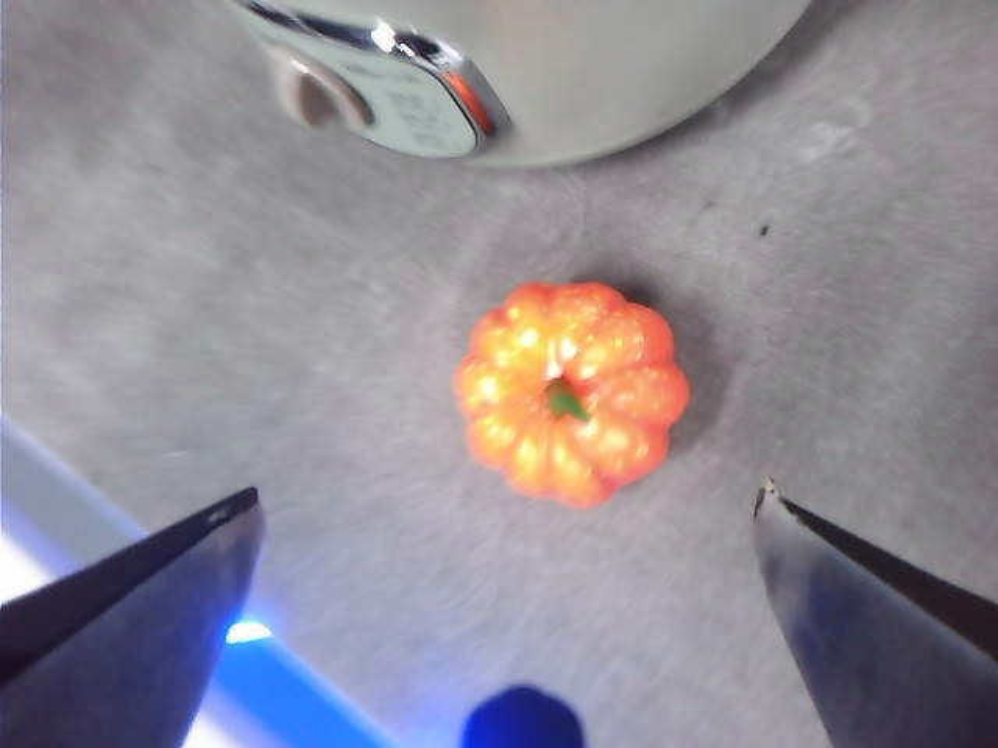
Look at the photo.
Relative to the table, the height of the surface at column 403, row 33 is 12 cm.
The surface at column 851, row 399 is 0 cm above the table.
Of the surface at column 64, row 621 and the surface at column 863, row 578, the surface at column 863, row 578 is lower.
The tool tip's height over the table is 16 cm.
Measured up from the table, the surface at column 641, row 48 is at 8 cm.
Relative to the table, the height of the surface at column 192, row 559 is 21 cm.
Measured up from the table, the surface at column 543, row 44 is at 10 cm.
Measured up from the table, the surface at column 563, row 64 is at 9 cm.
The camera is 29 cm above the table.
